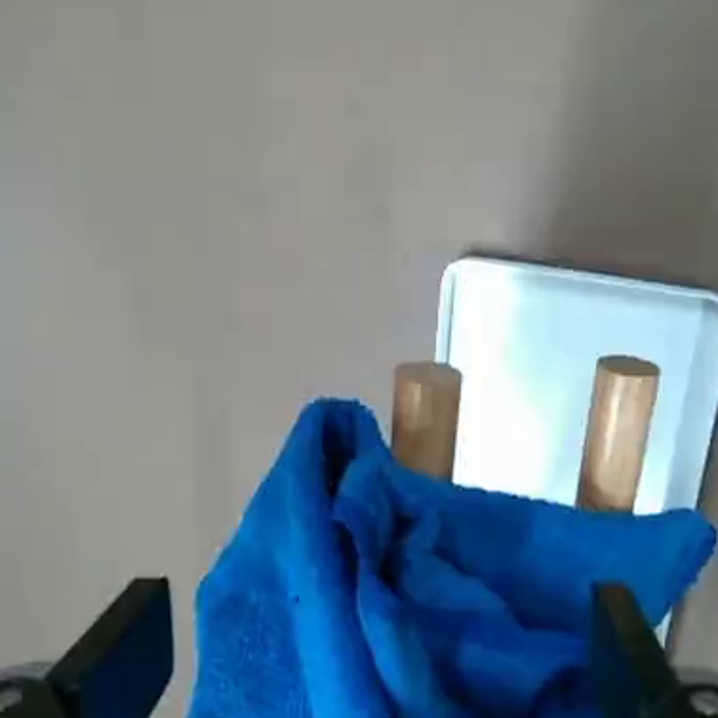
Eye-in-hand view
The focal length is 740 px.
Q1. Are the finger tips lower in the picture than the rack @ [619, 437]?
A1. Yes.

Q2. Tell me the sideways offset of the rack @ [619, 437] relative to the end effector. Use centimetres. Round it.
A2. right by 5

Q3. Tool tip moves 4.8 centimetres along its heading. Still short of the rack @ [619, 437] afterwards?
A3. No.

